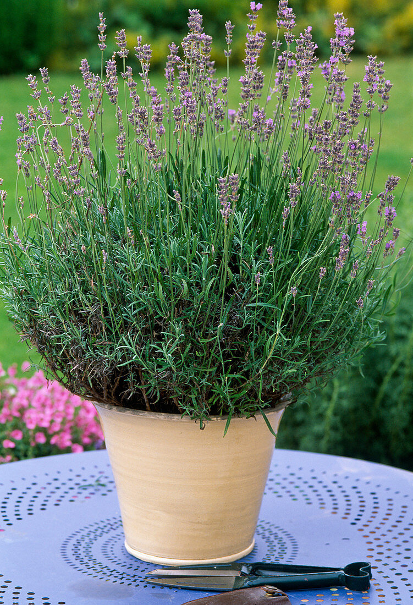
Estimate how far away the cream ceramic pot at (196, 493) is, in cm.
208.2
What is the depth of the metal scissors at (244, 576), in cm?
203.2
